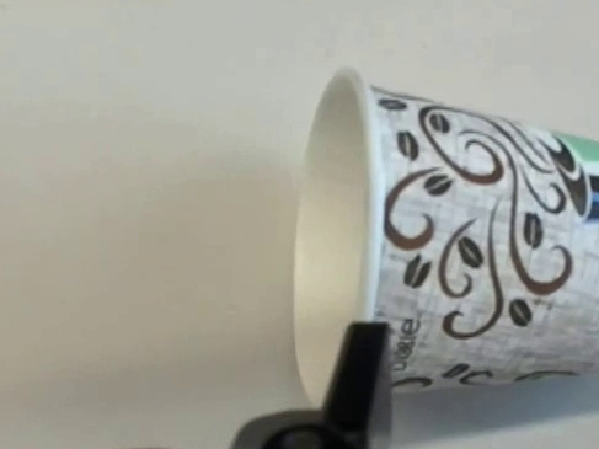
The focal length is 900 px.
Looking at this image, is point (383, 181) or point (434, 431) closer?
point (383, 181)

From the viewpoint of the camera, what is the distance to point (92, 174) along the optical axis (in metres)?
0.28

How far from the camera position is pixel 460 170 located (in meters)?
0.20

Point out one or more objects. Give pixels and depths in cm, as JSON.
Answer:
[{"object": "paper coffee cup", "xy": [576, 266], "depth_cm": 20.3}]

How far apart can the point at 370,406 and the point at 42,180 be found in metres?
0.18

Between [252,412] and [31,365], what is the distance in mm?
66

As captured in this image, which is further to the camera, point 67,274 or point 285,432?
point 67,274

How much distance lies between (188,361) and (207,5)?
10.7cm

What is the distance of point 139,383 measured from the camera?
0.29 m

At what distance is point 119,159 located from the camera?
0.28 m

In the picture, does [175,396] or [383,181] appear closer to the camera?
[383,181]

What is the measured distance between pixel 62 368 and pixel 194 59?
0.329ft

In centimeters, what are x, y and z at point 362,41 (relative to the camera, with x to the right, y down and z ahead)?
(2.0, -5.6, 27.7)

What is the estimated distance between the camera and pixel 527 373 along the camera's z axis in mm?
219

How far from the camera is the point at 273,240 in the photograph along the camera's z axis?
283 millimetres

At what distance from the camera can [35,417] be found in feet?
0.94

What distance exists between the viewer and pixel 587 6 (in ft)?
0.92

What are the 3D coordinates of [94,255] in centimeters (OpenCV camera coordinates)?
(-5.9, 0.9, 28.2)
